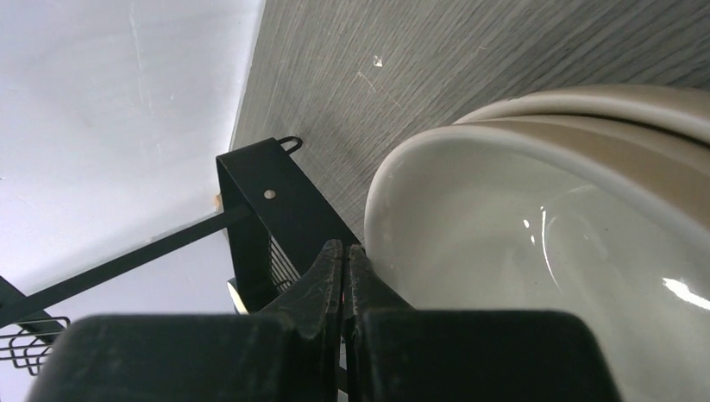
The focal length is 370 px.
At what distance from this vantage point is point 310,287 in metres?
0.09

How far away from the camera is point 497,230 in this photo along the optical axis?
138mm

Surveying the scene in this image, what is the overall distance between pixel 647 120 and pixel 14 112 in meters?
0.39

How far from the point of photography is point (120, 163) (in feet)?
1.45

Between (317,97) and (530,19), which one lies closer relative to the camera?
(530,19)

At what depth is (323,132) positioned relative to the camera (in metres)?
0.28

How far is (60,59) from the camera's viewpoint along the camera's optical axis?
0.869 ft

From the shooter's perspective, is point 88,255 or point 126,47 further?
point 88,255

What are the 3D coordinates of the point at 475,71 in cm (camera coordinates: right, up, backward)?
(5.1, 5.5, -15.8)

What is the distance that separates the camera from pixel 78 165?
399mm

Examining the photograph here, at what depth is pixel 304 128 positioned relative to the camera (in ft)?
1.01

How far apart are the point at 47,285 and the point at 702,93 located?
0.99 meters

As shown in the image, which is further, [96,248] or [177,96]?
[96,248]

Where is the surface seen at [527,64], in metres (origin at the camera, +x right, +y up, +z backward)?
(0.064, 0.051, -0.139)

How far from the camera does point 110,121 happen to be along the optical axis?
35.9cm

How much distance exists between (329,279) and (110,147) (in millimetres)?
405

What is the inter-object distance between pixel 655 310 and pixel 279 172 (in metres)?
0.24

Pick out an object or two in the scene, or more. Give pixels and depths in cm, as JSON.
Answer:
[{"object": "stacked cream bowls", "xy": [542, 227], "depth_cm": 14.0}]
